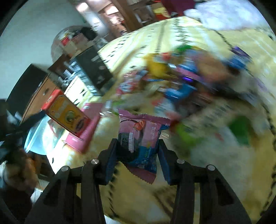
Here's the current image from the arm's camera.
> does the camera sit more than 6 centimeters from the spot at pixel (140, 133)
True or false?
true
> Which one is less deep in the scene, the orange box at (67, 115) or the pink box at (86, 131)?
the orange box
> Which is closer to where the photo was taken from, the spot at pixel (74, 70) or the spot at pixel (181, 60)?
the spot at pixel (181, 60)
> whats closer to the camera the spot at pixel (102, 115) or the spot at pixel (113, 188)
the spot at pixel (113, 188)
> Is it the case that the spot at pixel (228, 122) lies farther from the camera than the spot at pixel (55, 170)? True or false?
false
> Tell me how far it is between the pink box at (86, 131) and the orange box at (67, 115).
around 8.0 centimeters
> Give an estimate of the distance between the spot at pixel (181, 60) and the spot at pixel (228, 122).
around 16.8 centimeters
